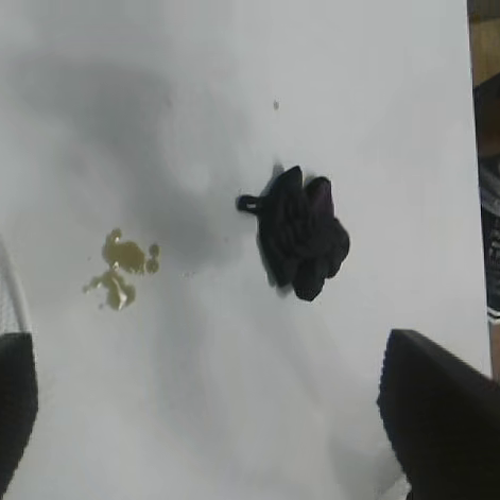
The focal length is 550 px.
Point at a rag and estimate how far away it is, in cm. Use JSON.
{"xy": [302, 233], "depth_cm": 48.2}
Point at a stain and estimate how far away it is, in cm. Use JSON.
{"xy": [124, 253], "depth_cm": 40.0}
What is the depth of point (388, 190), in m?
0.62
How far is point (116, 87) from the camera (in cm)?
38.9
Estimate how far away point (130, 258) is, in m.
0.40
